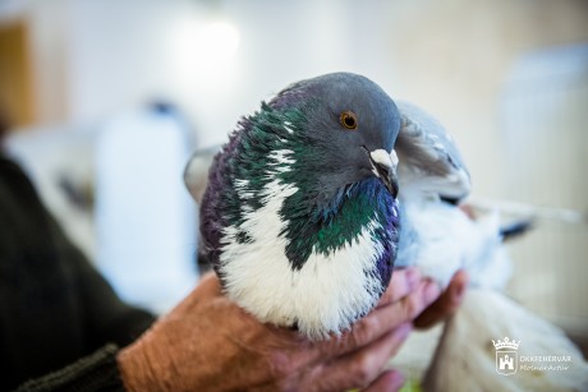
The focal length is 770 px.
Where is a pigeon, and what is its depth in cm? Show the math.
Location: (307, 206)
Edge pixels: (281, 326), (335, 73)
Size in pixels = √((335 - 281)² + (326 - 73)²) = 259 px
Physical size ≈ 17.0 cm
Depth = focal length · physical size / size in pixels = 770 · 17.0 / 259 = 50.5 cm
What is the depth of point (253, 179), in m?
0.507
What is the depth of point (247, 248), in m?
0.506
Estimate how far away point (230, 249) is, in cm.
51.2
